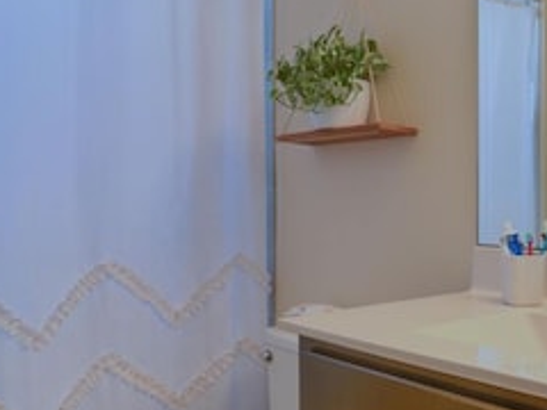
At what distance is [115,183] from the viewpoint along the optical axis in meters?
1.94

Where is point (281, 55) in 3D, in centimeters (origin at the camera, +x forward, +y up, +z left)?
(217, 47, -3)

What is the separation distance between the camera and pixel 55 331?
1.86 metres

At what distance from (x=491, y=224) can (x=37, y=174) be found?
3.79 ft

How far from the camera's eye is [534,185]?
1379mm

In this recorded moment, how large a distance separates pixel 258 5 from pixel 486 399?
1637 mm

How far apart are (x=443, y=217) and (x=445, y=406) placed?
30.6 inches

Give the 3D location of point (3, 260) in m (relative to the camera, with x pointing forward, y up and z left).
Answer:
(1.81, -0.14, 0.68)

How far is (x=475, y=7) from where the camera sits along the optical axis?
150cm

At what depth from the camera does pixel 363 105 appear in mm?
1704

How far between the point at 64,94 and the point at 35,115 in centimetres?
9

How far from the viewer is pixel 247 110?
2160 mm

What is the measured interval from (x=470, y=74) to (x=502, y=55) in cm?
10

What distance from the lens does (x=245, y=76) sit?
2155 mm

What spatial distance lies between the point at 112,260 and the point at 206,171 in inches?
14.8

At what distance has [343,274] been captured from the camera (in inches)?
75.2

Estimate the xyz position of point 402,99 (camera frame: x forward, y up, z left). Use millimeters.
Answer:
(1701, 267, -329)

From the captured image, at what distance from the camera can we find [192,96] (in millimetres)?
2054
